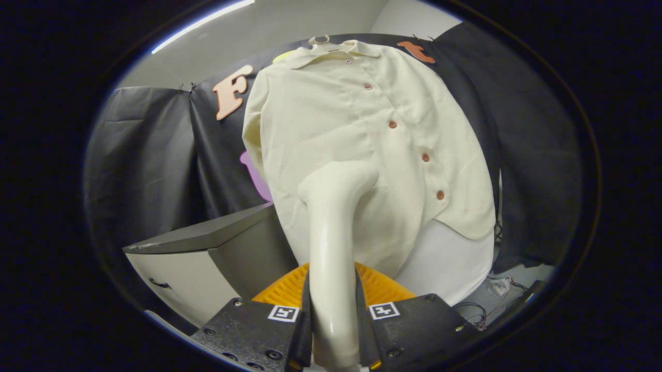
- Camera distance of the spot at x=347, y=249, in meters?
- Roughly 0.118 meters from the viewpoint.
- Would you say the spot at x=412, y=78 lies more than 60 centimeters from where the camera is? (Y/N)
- N
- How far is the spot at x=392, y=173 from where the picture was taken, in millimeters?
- The depth is 251 millimeters.
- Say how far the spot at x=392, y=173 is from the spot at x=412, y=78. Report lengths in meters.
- Roughly 0.262 meters in a straight line.
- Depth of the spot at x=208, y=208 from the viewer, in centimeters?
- 60.1 centimeters.
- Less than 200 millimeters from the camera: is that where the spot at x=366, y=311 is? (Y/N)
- Y
